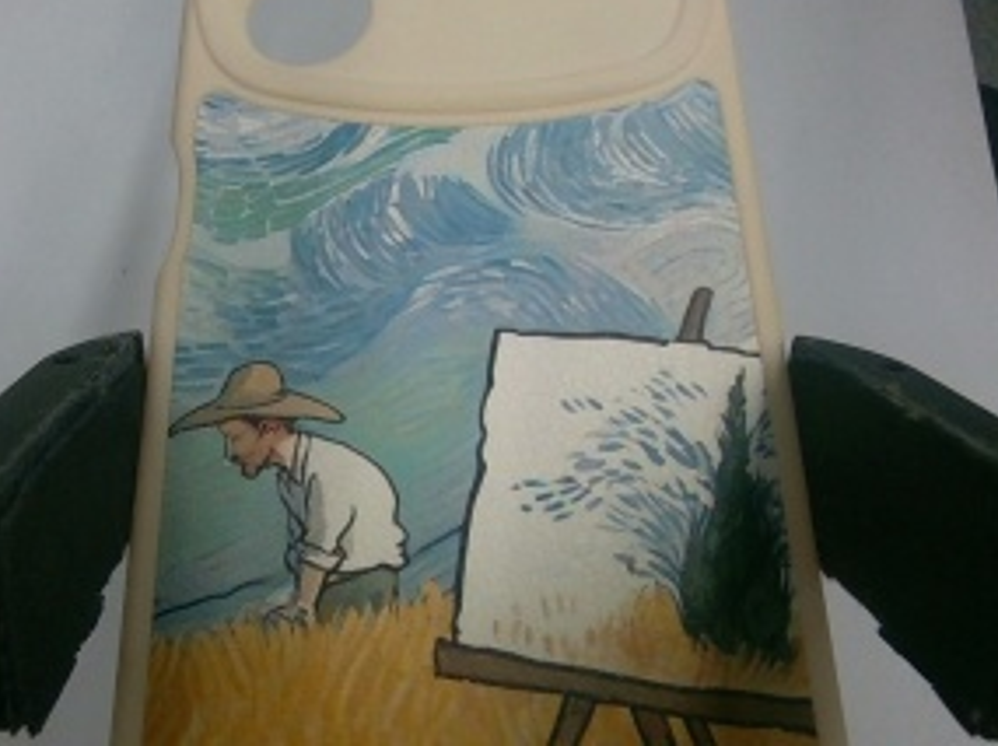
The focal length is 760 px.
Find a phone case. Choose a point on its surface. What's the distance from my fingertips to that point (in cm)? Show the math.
Where the fingertips would meet: at (460, 376), depth ≈ 11.4 cm
Phone case: at (474, 541), depth ≈ 7.7 cm
Ahead = object depth − fingertip depth = 7.7 − 11.4 = -3.7 cm
Right of the fingertips ≈ -0.2 cm
Down from the fingertips ≈ 1.4 cm
Total distance = √(ahead² + right² + down²) = √((-3.7)² + (-0.2)² + 1.4²) = 4.0 cm
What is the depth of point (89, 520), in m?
0.07
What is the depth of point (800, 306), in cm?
22.1
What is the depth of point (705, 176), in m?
0.09
